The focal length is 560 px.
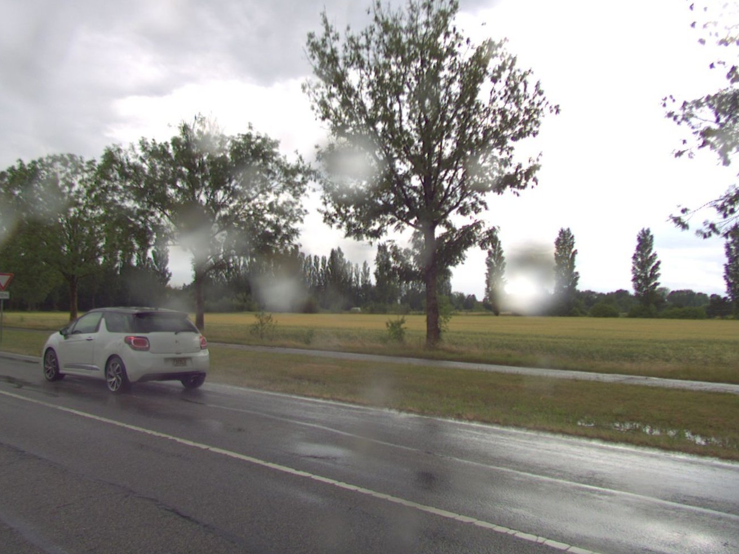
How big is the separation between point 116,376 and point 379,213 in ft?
38.0

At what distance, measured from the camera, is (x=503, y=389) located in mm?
11306

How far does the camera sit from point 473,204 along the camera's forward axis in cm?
2028

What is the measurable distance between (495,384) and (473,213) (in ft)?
34.7

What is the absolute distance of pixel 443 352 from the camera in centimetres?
1925

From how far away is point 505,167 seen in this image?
19952 mm

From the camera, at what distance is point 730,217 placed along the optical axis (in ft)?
44.7

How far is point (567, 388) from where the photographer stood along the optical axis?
11254mm

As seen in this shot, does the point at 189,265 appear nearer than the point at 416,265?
No

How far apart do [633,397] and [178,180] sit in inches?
934

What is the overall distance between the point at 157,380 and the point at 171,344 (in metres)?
0.55

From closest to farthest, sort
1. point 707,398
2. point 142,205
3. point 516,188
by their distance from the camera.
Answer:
point 707,398 → point 516,188 → point 142,205

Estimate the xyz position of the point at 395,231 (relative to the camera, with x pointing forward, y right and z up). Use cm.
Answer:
(2138, 97, 166)

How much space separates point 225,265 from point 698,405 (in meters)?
25.0

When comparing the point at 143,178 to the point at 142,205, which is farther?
the point at 142,205

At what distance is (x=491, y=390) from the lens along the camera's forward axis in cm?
1111

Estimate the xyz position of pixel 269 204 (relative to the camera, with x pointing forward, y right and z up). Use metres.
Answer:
(30.42, -5.46, 3.81)

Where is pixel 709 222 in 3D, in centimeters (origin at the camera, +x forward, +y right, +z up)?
(1410, 807, 124)

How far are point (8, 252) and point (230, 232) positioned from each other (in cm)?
2057

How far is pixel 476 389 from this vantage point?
11.0 m

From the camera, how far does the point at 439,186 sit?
20200 mm

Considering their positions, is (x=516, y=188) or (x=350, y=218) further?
(x=516, y=188)

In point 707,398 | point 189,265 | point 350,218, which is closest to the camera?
point 707,398
